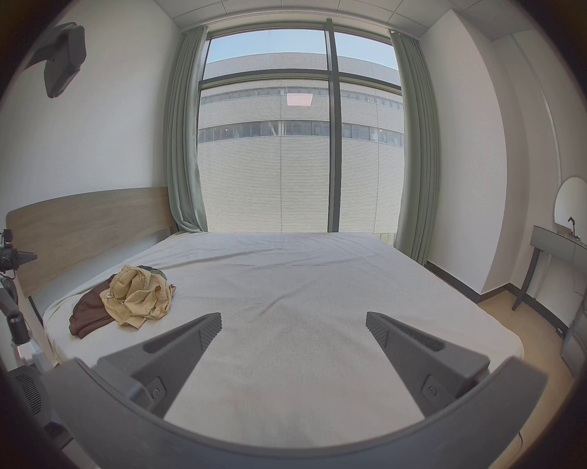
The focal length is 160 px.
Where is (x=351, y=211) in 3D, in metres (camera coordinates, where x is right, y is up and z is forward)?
(0.558, 0.231, 1.492)

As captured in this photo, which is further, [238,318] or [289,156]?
[289,156]

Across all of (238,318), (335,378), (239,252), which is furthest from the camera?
(239,252)

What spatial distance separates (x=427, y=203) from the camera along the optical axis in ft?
4.312

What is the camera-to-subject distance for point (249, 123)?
4.360 ft

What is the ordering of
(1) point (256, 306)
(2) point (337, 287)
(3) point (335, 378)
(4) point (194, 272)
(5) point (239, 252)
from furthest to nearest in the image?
1. (5) point (239, 252)
2. (4) point (194, 272)
3. (2) point (337, 287)
4. (1) point (256, 306)
5. (3) point (335, 378)

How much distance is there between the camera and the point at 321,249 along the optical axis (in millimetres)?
1035

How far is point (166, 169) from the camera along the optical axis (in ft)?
3.972

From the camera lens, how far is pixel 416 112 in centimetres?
107.9

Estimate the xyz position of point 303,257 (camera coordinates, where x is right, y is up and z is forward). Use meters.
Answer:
(0.053, -0.133, 0.922)

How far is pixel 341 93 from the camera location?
1.222 metres

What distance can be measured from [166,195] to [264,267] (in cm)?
130.1

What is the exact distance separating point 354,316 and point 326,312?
9.1 cm

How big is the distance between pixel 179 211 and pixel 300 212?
1196 mm

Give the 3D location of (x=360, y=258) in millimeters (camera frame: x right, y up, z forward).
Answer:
(389, -141, 884)

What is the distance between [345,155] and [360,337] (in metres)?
1.466

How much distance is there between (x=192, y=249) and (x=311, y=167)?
4.131ft

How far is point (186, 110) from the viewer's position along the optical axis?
3.547ft

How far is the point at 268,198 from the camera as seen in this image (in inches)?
60.17

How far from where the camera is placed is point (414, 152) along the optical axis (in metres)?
1.194

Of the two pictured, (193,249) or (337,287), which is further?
(193,249)

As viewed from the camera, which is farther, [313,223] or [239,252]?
[313,223]

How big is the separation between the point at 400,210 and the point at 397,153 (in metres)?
0.590
